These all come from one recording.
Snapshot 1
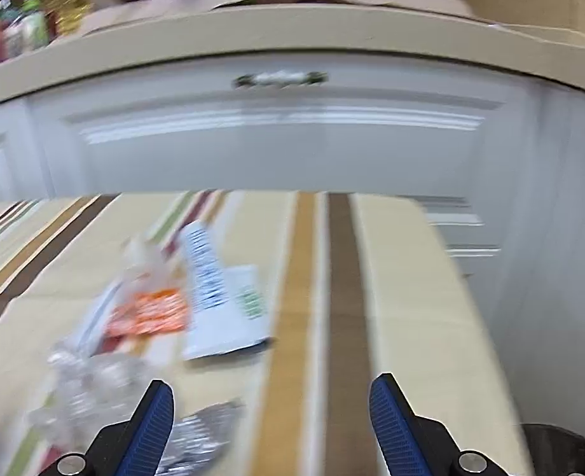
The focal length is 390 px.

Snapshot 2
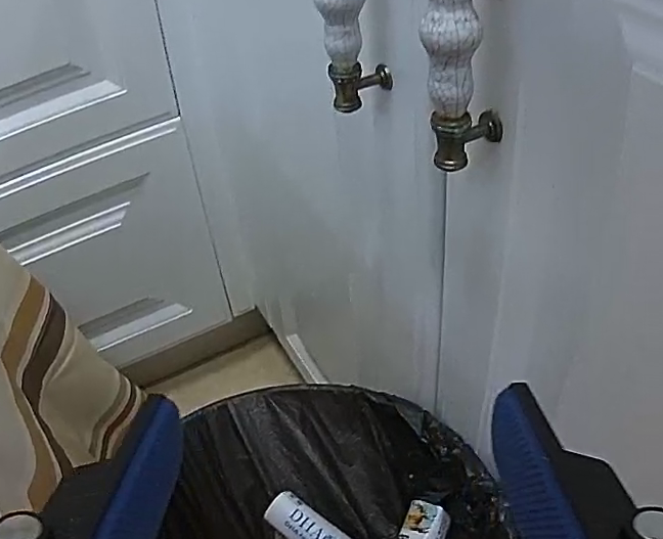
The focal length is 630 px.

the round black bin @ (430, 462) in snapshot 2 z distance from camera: 41.0 cm
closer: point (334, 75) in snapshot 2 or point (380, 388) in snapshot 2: point (334, 75) in snapshot 2
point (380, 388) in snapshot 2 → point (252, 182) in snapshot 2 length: 24.9 cm
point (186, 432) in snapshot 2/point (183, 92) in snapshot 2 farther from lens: point (183, 92) in snapshot 2
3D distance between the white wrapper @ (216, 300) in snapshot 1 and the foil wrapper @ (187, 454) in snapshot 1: 10.1 cm
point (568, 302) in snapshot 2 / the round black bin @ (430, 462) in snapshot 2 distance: 20.0 cm
